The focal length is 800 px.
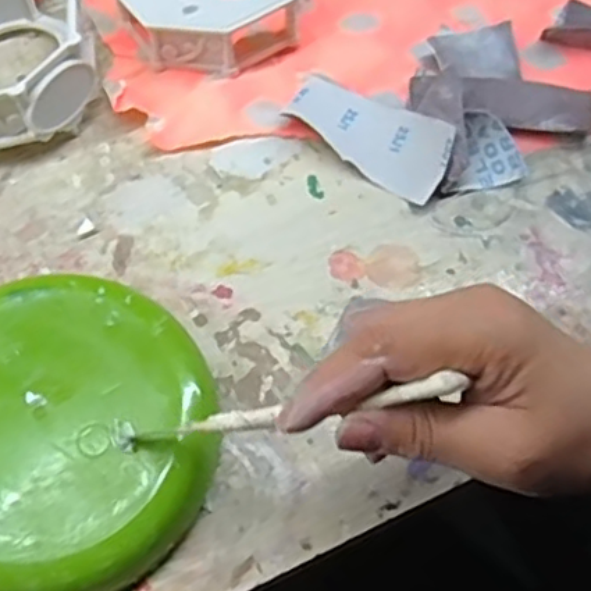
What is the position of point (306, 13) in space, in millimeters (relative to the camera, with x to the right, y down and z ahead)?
(6, -179, 503)

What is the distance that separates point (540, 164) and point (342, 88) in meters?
0.117

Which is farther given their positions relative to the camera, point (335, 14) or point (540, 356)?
point (335, 14)

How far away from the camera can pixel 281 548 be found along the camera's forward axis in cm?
34.5

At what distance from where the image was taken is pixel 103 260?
16.19 inches

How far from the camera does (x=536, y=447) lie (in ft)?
0.897

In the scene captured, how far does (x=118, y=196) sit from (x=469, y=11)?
0.800ft

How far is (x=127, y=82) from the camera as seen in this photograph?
0.465 m

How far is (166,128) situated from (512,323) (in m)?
0.246

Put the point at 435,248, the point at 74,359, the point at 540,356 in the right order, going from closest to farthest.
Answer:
1. the point at 540,356
2. the point at 74,359
3. the point at 435,248

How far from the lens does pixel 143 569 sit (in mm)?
330

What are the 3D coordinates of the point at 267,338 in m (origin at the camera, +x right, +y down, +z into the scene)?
(-0.015, 0.021, 0.394)

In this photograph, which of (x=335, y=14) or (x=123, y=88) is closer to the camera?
(x=123, y=88)

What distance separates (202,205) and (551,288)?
18.3 centimetres

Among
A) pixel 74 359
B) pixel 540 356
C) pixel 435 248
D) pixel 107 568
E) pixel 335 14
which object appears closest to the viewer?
pixel 540 356

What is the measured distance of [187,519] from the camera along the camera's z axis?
1.117 ft

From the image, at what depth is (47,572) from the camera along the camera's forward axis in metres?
0.313

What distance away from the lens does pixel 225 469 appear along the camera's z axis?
359 mm

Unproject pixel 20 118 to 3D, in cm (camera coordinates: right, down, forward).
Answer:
(-15.0, -9.6, 41.7)

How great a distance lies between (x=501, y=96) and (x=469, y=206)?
70 millimetres

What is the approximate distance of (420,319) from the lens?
275 millimetres

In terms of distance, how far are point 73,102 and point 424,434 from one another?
27.6cm
